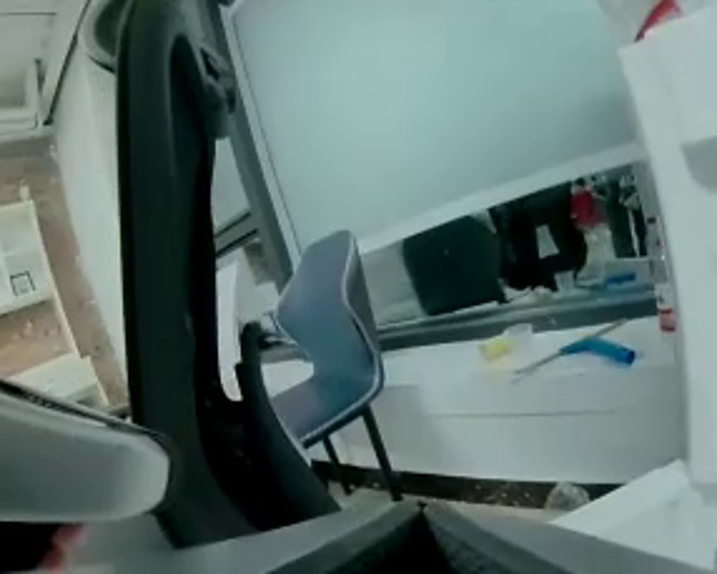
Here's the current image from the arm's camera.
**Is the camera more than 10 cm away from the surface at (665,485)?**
yes

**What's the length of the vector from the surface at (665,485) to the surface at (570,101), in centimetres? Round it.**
94 cm

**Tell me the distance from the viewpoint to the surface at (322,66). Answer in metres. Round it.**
1.31 m

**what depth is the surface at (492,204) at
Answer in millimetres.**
1070 mm

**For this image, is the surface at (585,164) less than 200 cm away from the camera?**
yes

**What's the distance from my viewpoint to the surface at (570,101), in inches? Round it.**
34 in

